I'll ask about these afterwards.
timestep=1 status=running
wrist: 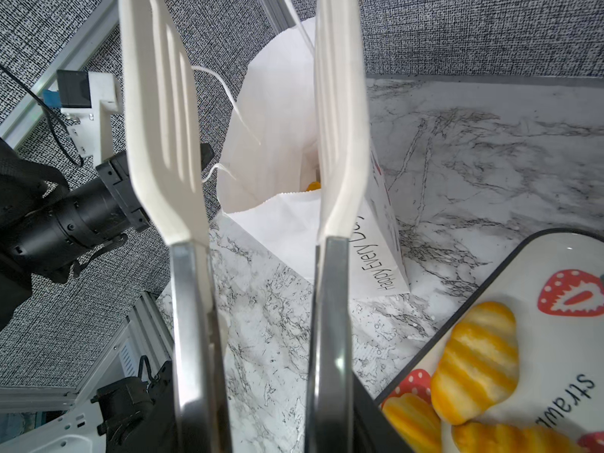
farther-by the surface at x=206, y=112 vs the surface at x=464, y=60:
0.085 metres.
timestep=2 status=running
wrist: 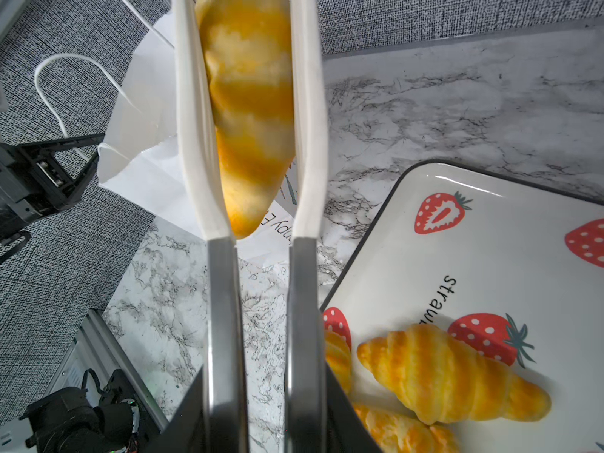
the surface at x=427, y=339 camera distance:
0.271 metres.
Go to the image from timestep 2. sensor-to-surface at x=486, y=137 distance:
0.361 metres.
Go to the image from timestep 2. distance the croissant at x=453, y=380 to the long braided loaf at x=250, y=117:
0.272 metres.
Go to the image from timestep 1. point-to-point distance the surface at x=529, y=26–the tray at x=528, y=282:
0.358 metres.
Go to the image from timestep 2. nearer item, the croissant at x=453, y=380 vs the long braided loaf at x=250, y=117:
The long braided loaf.
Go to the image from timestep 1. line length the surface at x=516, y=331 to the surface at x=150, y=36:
0.411 metres.
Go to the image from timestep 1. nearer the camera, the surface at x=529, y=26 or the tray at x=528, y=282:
The tray at x=528, y=282.
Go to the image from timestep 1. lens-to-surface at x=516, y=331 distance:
0.322 metres.
